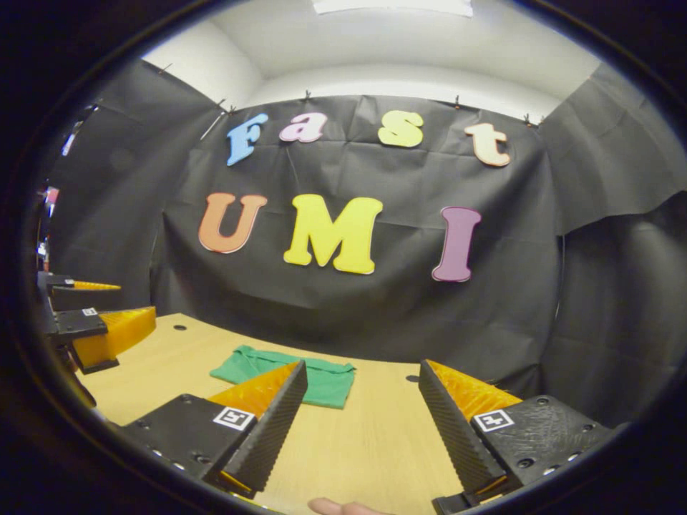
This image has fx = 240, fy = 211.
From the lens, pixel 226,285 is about 83.6 cm away.
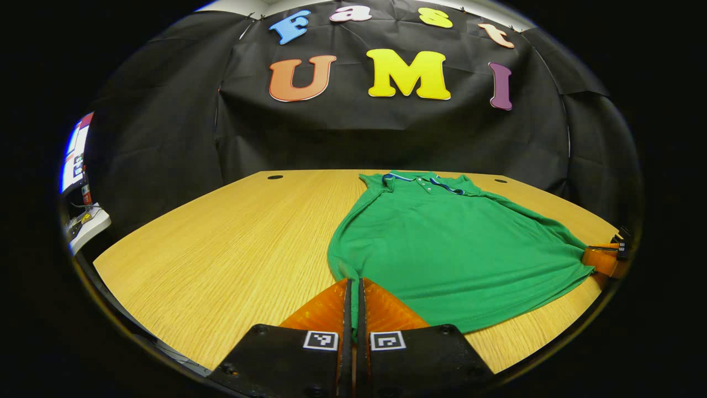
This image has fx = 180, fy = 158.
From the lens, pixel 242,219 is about 27.4 cm away.
